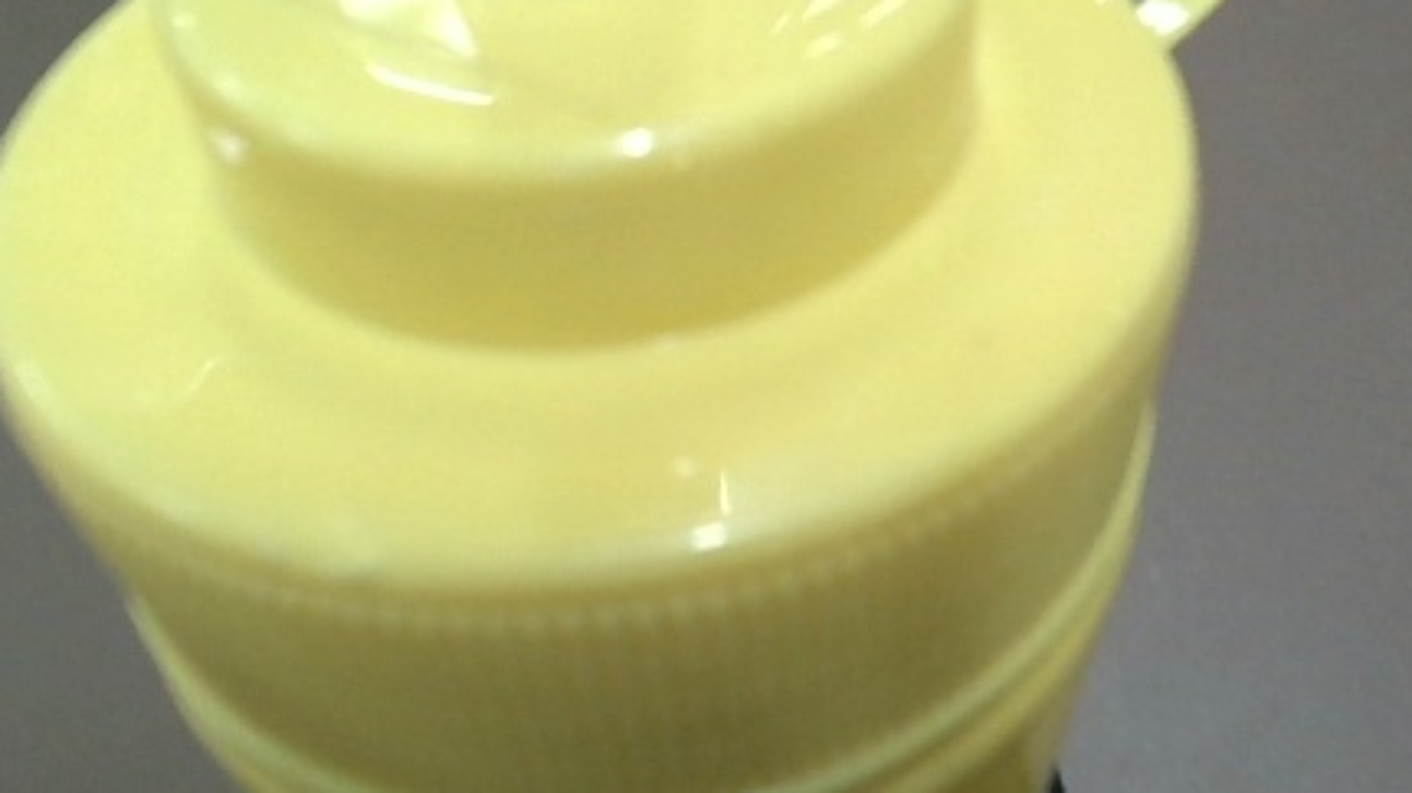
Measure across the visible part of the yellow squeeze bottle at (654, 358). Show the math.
Actual size ~ 8.7 cm
Edges: (114, 10), (1089, 639)
Size in the image = sqrt((1089 - 114)**2 + (639 - 10)**2) = 1160 px
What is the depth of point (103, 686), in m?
0.338
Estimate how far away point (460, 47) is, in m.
0.078
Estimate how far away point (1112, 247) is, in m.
0.083
